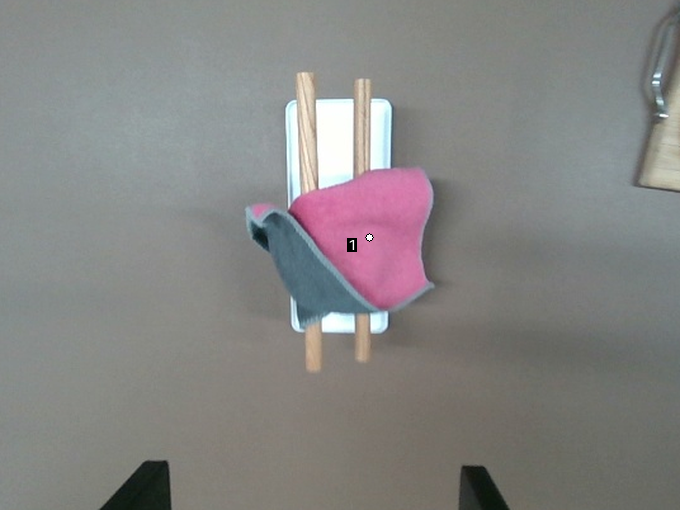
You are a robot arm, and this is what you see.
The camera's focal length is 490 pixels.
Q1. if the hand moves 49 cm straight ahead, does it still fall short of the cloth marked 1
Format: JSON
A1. {"estimate": false}

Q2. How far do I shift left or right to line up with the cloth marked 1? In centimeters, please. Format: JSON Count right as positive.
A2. {"right_cm": 2.9}

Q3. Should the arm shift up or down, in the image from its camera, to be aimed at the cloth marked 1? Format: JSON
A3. {"estimate": "up"}

